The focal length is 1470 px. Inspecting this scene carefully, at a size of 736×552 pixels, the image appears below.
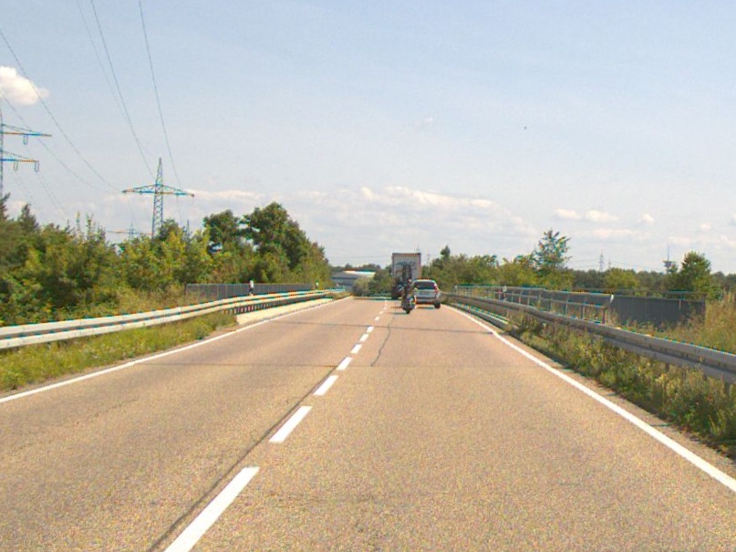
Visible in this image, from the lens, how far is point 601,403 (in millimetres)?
18718

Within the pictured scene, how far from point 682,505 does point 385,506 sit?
2.07 metres

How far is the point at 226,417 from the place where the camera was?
1709 cm

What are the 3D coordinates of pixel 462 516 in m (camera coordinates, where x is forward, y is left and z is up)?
(9.82, -0.63, -1.53)

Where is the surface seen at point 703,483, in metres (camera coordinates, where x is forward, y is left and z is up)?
(11.25, -2.60, -1.53)

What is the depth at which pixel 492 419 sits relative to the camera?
655 inches

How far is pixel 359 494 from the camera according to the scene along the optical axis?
10903mm

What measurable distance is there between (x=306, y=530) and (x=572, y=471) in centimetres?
349

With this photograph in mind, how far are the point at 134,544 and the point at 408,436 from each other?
642 centimetres

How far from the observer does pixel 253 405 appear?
1868cm

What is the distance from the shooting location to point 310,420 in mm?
16642

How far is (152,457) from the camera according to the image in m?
13.2

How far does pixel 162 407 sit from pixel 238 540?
9.43m

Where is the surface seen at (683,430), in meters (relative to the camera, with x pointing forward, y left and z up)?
(15.17, -3.29, -1.54)

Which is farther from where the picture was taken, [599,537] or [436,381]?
[436,381]

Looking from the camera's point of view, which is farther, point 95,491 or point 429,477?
point 429,477

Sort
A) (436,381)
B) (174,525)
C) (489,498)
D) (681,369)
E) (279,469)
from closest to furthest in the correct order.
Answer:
(174,525), (489,498), (279,469), (681,369), (436,381)

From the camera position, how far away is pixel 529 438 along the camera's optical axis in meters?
14.8

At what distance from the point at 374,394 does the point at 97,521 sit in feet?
35.5

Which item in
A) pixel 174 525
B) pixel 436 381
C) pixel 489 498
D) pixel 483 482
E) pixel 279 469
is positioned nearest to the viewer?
pixel 174 525

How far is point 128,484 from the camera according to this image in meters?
11.4

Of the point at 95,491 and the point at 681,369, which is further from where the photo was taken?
the point at 681,369

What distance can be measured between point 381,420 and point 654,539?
8.04m
